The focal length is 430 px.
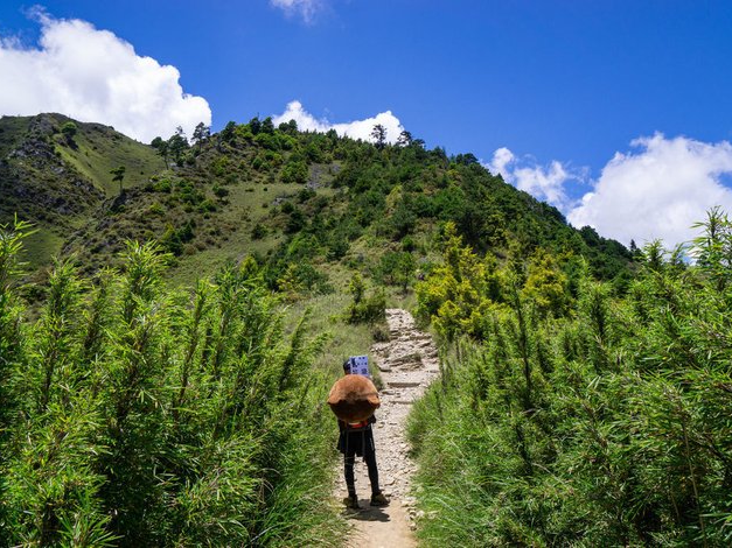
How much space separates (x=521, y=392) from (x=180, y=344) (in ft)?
7.97

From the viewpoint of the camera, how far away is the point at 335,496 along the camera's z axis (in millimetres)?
5308

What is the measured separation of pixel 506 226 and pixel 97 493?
1342 inches

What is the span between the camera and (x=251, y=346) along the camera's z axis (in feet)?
9.19

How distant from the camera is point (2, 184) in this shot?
67.9 metres

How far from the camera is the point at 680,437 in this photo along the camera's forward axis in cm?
129

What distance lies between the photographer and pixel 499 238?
102 feet

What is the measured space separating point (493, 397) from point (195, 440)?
248 cm

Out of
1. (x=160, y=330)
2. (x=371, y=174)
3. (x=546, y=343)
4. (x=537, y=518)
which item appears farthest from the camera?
(x=371, y=174)

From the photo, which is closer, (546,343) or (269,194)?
(546,343)

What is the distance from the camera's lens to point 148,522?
1486 millimetres

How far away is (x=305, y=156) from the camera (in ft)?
234

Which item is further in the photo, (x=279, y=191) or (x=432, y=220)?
(x=279, y=191)

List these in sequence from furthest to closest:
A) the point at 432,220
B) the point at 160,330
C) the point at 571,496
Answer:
the point at 432,220 → the point at 571,496 → the point at 160,330

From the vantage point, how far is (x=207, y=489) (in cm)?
160

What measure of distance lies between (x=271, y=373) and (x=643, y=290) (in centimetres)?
231

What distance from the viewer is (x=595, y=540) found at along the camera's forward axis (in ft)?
6.67

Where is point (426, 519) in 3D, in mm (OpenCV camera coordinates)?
(602, 2432, 4279)

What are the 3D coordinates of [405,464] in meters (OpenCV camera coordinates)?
(0.61, 2.92, 6.62)

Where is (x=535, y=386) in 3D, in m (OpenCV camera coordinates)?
(1.26, 0.84, 3.22)

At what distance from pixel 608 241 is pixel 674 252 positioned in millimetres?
56539

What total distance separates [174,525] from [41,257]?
70324 millimetres

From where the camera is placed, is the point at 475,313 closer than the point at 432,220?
Yes
